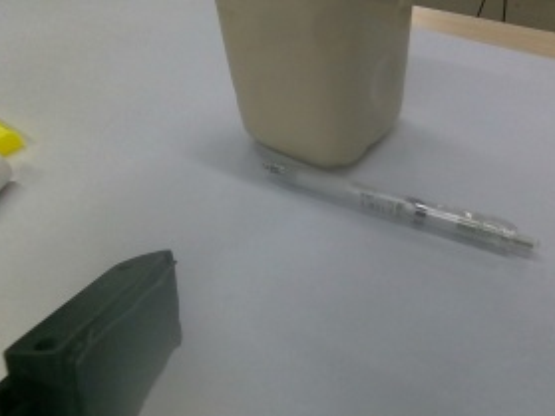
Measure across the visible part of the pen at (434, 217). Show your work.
Actual size ≈ 14.4 cm
Opposite edges: (271, 174), (536, 244)
Size in pixels = √((536 - 271)² + (244 - 174)²) = 274 px
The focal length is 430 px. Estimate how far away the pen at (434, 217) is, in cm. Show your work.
Depth = focal length × actual size / size in pixels = 430 × 14.4 / 274 = 22.6 cm
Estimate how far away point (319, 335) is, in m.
0.18
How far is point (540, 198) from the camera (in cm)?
22.9
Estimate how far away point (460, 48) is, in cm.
34.9
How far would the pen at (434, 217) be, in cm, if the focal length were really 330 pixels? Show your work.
Depth = focal length × actual size / size in pixels = 330 × 14.4 / 274 = 17.3 cm
